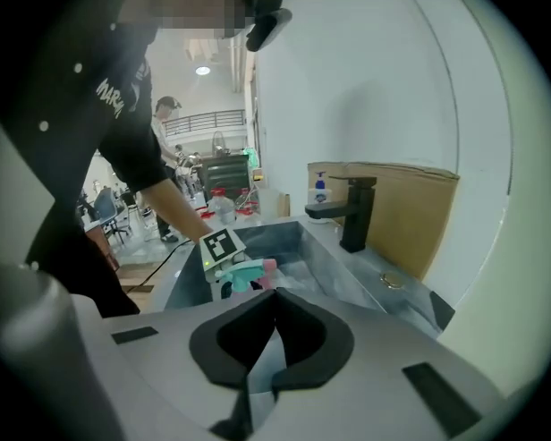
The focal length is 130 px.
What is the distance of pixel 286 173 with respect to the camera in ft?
3.641

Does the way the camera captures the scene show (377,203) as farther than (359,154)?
No

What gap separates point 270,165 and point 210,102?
17.653 feet

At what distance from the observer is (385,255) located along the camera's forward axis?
26.5cm

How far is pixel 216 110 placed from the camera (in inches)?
170.91

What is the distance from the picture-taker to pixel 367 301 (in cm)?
18.2

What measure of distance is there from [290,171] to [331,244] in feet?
2.687

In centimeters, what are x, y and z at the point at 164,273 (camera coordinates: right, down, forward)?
(-25.1, 11.8, 24.3)

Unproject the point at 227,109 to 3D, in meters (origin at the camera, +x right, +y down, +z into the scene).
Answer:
(-1.958, -4.524, 4.440)

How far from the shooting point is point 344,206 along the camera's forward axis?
0.784 ft

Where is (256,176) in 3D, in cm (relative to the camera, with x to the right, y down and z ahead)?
(-34.4, -78.2, 233.2)

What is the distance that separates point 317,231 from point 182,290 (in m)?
0.381

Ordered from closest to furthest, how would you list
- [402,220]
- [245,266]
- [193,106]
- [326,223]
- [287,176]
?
[245,266], [402,220], [326,223], [287,176], [193,106]

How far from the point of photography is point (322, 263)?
1.098 feet

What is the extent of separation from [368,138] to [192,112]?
265.65 inches

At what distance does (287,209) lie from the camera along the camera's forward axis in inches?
46.34

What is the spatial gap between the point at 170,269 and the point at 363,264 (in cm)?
42.6

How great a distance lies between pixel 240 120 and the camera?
477.0cm

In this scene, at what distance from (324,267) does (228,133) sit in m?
6.190

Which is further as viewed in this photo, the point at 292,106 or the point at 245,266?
the point at 292,106

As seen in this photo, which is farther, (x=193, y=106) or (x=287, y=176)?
(x=193, y=106)

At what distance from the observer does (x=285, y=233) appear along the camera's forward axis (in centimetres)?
48.7

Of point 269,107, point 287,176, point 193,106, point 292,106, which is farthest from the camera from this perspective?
point 193,106
